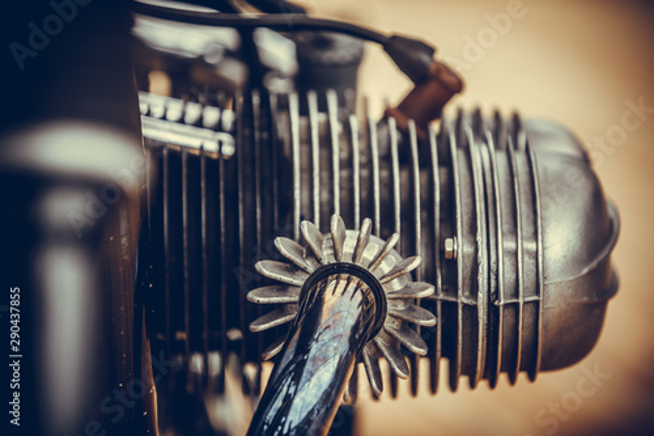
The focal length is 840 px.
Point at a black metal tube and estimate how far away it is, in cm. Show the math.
Pixel: (319, 351)
Edges: (277, 435), (360, 267)
Apparent span = √((360 - 277)² + (435 - 267)²) = 187 px
Actual span ≈ 8.8 cm
Distance from the camera = focal length × actual span / apparent span = 840 × 8.8 / 187 = 39.5 cm
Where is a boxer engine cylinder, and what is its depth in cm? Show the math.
Pixel: (408, 189)
Edges: (149, 208), (608, 255)
Apparent span = √((608 - 149)² + (255 - 208)²) = 461 px
Actual span ≈ 26.6 cm
Distance from the camera = focal length × actual span / apparent span = 840 × 26.6 / 461 = 48.5 cm
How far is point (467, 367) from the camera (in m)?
0.485
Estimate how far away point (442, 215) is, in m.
0.477
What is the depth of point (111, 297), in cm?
41.6
